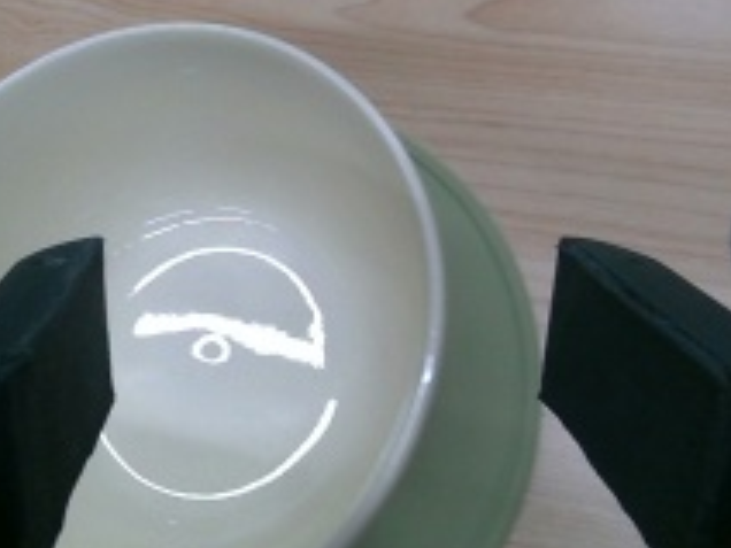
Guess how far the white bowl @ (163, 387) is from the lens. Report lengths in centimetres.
Approx. 19.3 centimetres.
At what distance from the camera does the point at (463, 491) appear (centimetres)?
Approx. 17.6 centimetres.
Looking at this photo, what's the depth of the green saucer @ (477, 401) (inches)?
Approx. 7.1 inches.
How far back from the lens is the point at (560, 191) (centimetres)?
Approx. 19.9 centimetres.
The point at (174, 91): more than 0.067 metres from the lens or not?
Yes.
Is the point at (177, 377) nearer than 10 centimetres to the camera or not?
No.
